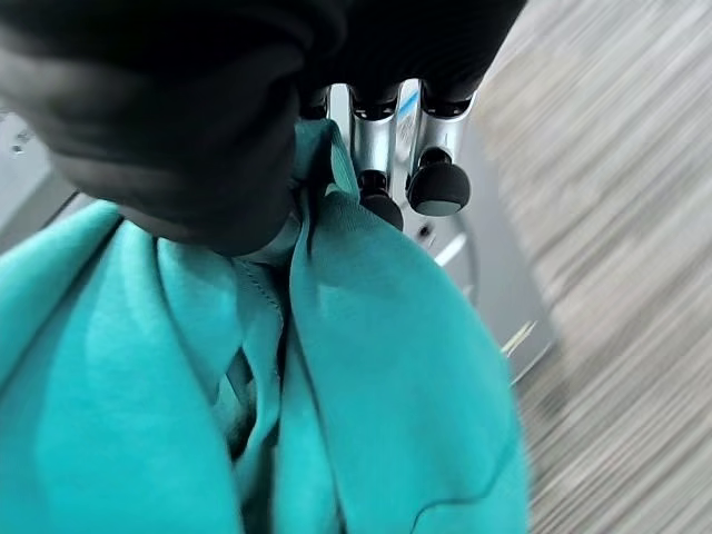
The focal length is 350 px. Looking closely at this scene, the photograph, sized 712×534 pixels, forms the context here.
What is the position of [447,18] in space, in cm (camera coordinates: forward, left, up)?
(7.6, -2.3, 5.7)

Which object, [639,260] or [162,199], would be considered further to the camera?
[639,260]

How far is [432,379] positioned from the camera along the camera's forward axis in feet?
0.301

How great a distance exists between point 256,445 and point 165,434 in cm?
2.2

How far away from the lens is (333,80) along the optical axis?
9.2 centimetres

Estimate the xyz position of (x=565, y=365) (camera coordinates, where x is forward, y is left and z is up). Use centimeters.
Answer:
(56.9, -36.6, -13.3)

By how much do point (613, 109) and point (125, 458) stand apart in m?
1.054

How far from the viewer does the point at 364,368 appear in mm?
87

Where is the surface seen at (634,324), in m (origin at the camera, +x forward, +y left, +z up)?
(0.545, -0.459, -0.064)

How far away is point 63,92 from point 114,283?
38 mm

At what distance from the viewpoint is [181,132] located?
0.051 metres

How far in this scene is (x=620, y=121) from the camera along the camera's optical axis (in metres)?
0.754

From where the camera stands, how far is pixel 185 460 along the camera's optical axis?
6.6 centimetres

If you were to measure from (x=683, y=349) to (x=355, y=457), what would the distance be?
63.8 cm

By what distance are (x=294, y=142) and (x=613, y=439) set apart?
24.35 inches

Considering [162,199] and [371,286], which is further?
[371,286]

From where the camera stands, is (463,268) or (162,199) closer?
(162,199)

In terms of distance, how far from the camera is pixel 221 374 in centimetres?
7.5

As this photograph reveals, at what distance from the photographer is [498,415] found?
0.098 m

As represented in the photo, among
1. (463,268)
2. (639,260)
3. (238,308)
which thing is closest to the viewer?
(238,308)

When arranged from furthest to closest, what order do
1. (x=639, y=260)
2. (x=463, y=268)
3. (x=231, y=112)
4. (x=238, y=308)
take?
(x=639, y=260) → (x=463, y=268) → (x=238, y=308) → (x=231, y=112)

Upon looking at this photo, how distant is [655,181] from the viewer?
644mm

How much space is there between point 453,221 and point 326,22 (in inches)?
13.18
